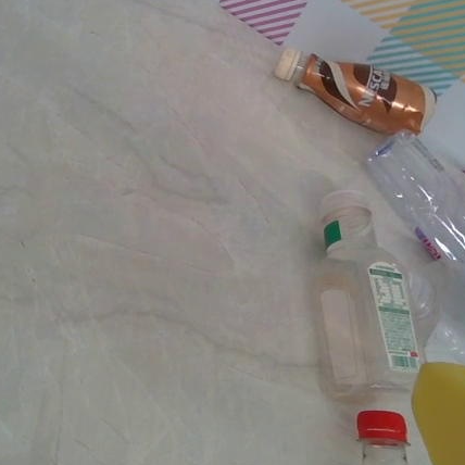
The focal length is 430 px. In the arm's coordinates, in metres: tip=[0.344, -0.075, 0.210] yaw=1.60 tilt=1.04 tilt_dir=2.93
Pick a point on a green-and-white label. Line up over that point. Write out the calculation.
Green-and-white label: pixel (389, 289)
Going straight down, the gripper lands at: (77, 446)
Gap right in the image ~ 0.193 m
Gap up in the image ~ 0.097 m
Image right, in the arm's axes = (cos(yaw), sin(yaw)) = (cos(1.60), sin(1.60)) = (-0.029, 1.000)
Image up, in the arm's axes = (-sin(yaw), cos(yaw)) = (-1.000, -0.029)
Move = gap right * image right + gap up * image up = 0.193 * (-0.029, 1.000) + 0.097 * (-1.000, -0.029) = (-0.103, 0.190) m
Target = tip + move = (0.344, -0.075) + (-0.103, 0.190) = (0.241, 0.115) m
Distance to move = sqrt((-0.103)**2 + 0.190**2) = 0.216 m
Lined up before the move (within 0.02 m)? 0.216 >= 0.02, so no
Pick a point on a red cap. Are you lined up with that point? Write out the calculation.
Red cap: pixel (374, 425)
Going straight down, the gripper lands at: (77, 446)
Gap right in the image ~ 0.178 m
Gap up in the image ~ 0.012 m
Image right, in the arm's axes = (cos(yaw), sin(yaw)) = (cos(1.60), sin(1.60)) = (-0.029, 1.000)
Image up, in the arm's axes = (-sin(yaw), cos(yaw)) = (-1.000, -0.029)
Move = gap right * image right + gap up * image up = 0.178 * (-0.029, 1.000) + 0.012 * (-1.000, -0.029) = (-0.017, 0.178) m
Target = tip + move = (0.344, -0.075) + (-0.017, 0.178) = (0.327, 0.103) m
Distance to move = sqrt((-0.017)**2 + 0.178**2) = 0.179 m
Lined up (within 0.02 m)? 0.179 >= 0.02, so no
